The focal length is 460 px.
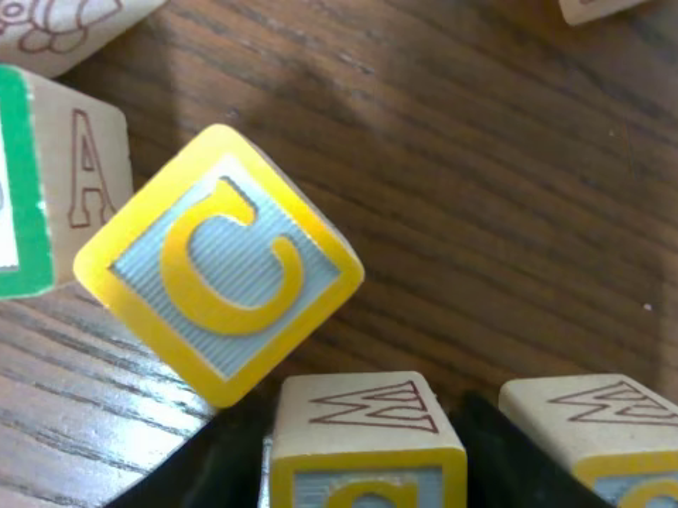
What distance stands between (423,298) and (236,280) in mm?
46

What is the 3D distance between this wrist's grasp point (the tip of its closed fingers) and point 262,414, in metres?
0.018

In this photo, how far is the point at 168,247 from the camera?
0.063m

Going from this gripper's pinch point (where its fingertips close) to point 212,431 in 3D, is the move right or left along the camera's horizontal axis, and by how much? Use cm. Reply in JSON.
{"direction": "left", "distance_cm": 2.3}

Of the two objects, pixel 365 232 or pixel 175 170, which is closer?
pixel 175 170

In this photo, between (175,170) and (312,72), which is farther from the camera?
(312,72)

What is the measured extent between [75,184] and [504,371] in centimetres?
8.9

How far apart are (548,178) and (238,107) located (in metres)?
0.065

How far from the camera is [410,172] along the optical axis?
93mm

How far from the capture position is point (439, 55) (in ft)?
0.296

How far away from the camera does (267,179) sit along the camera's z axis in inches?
2.45

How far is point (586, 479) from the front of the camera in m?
0.070

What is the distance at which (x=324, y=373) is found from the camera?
97mm

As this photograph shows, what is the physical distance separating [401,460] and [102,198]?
0.063m

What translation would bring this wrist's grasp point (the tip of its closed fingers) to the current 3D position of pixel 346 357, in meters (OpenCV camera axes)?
(-0.001, -0.012, 0.002)

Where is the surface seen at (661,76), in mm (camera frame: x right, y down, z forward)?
(67, -37, 92)

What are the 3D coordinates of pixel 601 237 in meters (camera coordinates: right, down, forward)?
(0.056, -0.003, 0.096)

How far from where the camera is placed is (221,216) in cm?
6.3

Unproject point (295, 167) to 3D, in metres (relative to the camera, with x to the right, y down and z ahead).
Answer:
(-0.008, -0.017, 0.092)

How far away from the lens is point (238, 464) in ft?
0.251

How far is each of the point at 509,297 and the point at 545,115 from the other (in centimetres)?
3.9

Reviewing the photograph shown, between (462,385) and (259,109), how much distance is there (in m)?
0.072

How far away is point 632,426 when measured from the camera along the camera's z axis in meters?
0.077

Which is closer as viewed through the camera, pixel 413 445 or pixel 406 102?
pixel 413 445
